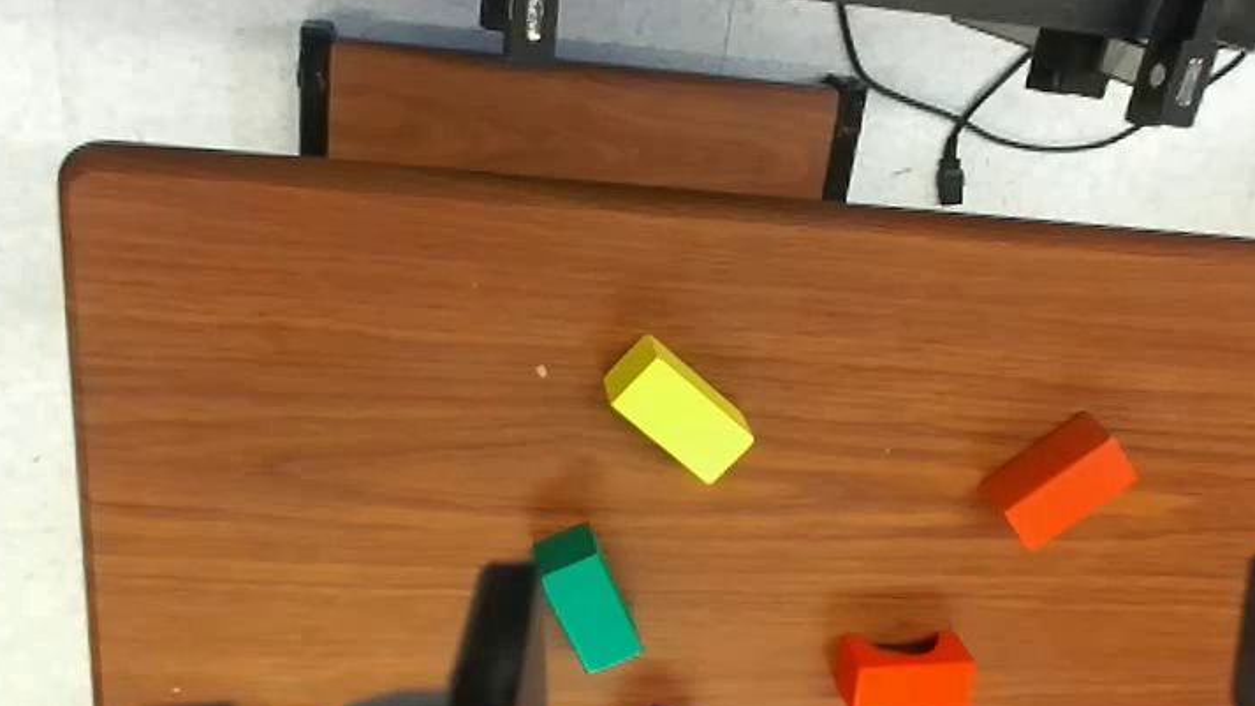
<question>I'd like to know the width of the orange block at pixel x=1062, y=479. (Unit: inches)</question>
<answer>~1.8 inches</answer>
<question>Longest visible extent of the orange block at pixel x=1062, y=479? (Unit: inches)</question>
<answer>~2.5 inches</answer>
<question>What is the depth value of the yellow block at pixel x=685, y=416? (Unit: inches)</question>
<answer>~22.0 inches</answer>
<question>the depth at the orange block at pixel x=1062, y=479? (Unit: inches)</question>
<answer>~24.1 inches</answer>
<question>Camera-to-green block at pixel x=592, y=604 range? (Unit: inches)</question>
<answer>~22.4 inches</answer>
